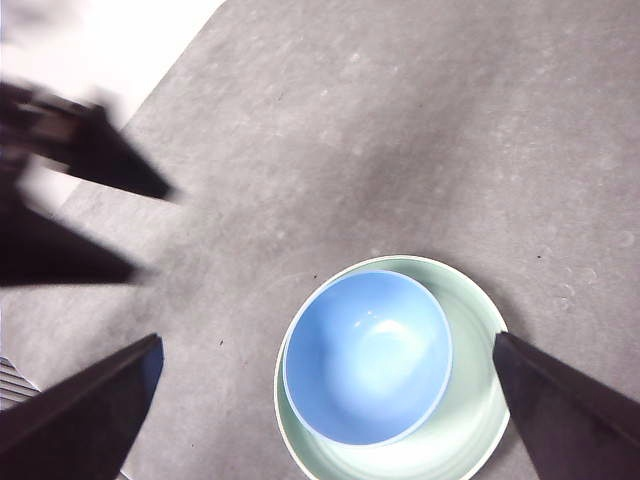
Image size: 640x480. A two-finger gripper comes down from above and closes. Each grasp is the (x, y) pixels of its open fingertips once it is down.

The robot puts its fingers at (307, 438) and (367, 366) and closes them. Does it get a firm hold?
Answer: Yes

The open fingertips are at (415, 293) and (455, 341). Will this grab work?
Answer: No

